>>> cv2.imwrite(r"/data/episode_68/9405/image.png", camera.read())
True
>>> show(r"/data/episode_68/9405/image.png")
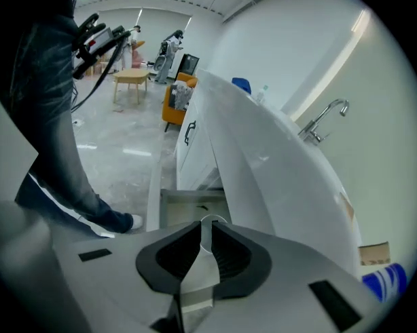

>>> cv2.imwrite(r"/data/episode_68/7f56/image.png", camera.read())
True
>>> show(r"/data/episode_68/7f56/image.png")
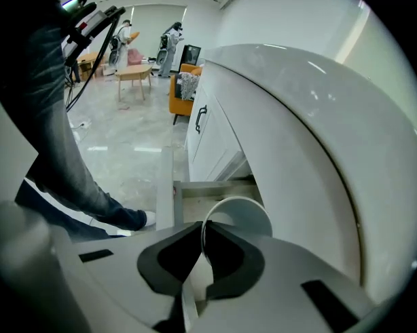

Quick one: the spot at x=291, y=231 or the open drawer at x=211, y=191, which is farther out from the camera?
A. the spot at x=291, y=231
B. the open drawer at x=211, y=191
B
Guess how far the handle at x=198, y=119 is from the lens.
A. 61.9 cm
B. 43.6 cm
B
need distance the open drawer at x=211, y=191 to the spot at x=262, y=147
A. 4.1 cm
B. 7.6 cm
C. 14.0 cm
C
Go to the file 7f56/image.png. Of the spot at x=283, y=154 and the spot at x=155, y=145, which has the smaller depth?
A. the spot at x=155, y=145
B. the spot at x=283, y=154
B
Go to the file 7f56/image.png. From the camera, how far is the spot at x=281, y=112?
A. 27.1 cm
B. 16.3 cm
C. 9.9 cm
C
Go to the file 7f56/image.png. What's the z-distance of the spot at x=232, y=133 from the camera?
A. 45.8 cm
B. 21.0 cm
B
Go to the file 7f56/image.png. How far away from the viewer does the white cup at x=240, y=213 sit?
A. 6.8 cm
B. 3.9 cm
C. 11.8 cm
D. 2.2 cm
C
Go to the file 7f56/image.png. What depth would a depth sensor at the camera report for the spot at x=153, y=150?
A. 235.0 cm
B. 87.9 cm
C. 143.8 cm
B
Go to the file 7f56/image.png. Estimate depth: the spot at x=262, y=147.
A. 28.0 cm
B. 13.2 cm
B
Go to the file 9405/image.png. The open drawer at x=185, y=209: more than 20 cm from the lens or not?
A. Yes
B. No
A
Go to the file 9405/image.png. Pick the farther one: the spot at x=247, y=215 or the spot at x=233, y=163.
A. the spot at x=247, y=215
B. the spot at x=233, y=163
B
